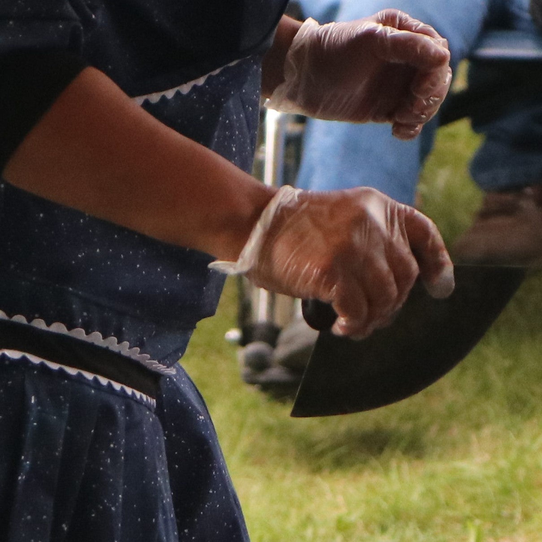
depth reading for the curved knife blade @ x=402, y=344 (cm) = 100
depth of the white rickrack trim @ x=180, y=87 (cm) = 95
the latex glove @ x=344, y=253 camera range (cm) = 86
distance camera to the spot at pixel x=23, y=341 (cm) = 93
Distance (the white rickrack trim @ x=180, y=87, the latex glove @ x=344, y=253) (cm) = 19
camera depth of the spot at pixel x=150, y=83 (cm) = 93
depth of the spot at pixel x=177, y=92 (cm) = 95
